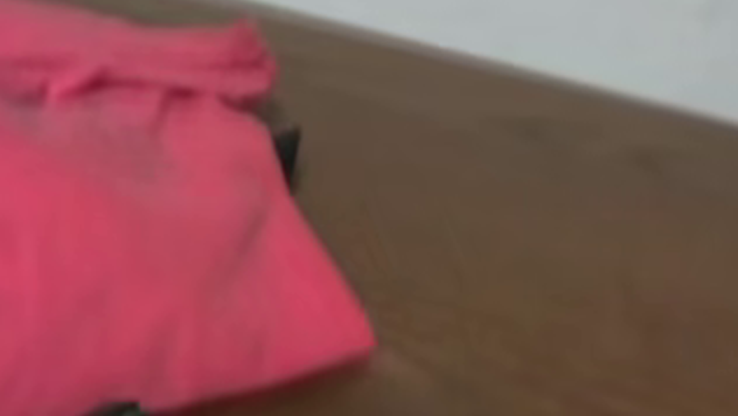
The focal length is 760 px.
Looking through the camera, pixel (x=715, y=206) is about 46.4 cm away.
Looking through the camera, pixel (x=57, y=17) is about 37.8 cm away.
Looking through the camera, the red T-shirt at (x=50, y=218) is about 27.7 cm away.
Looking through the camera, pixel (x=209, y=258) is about 30.5 cm away.
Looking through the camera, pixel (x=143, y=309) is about 27.8 cm away.
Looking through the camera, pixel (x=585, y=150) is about 50.2 cm away.
